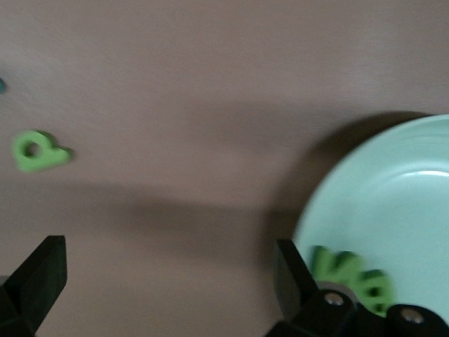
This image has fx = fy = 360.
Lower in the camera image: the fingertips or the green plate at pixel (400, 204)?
The fingertips are lower in the camera image.

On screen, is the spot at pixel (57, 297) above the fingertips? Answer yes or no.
No.

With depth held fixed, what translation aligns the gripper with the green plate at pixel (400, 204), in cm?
Go 14.8 cm to the right and 0.1 cm up.

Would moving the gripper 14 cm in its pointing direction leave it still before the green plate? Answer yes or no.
no

